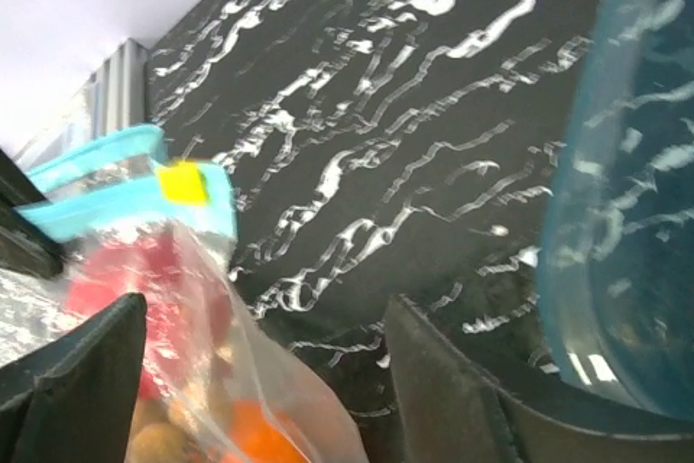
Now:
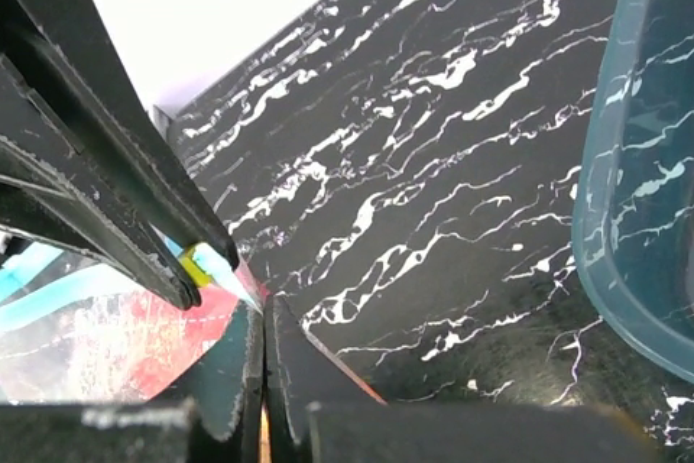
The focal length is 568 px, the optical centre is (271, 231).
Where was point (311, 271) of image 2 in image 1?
[270, 245]
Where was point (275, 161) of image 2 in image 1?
[242, 107]
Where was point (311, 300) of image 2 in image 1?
[268, 280]
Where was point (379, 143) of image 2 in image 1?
[352, 88]
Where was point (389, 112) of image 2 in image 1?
[366, 46]
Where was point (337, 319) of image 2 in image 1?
[293, 305]
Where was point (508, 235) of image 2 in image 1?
[490, 213]
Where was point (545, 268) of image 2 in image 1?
[533, 262]
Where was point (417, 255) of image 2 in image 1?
[383, 233]
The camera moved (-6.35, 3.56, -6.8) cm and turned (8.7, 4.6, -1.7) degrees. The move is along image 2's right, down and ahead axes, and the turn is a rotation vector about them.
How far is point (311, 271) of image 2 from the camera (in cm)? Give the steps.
Same point in image 1: (270, 245)
Lens distortion: small
With the camera's turn undone = (270, 245) rotated by (-8.7, -4.6, 1.7) degrees = (222, 332)
Parallax in x = 222 - 311 = -89 px
Pixels from centre = 222 - 271 = -49 px
Depth = (focal length · move right - pixels from centre · move ahead) / parallax = (568 · (-6.35) - (-49) · (-6.8)) / (-89) = (-3606.8 - 333.2) / (-89) = -3940 / (-89) = 44.3 cm
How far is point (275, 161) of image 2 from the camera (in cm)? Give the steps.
Same point in image 1: (242, 107)
Lens distortion: small
With the camera's turn undone = (242, 107) rotated by (-8.7, -4.6, 1.7) degrees = (199, 193)
Parallax in x = 199 - 275 = -76 px
Pixels from centre = 199 - 271 = -72 px
Depth = (focal length · move right - pixels from centre · move ahead) / parallax = (568 · (-6.35) - (-72) · (-6.8)) / (-76) = (-3606.8 - 489.6) / (-76) = -4096.4 / (-76) = 53.9 cm
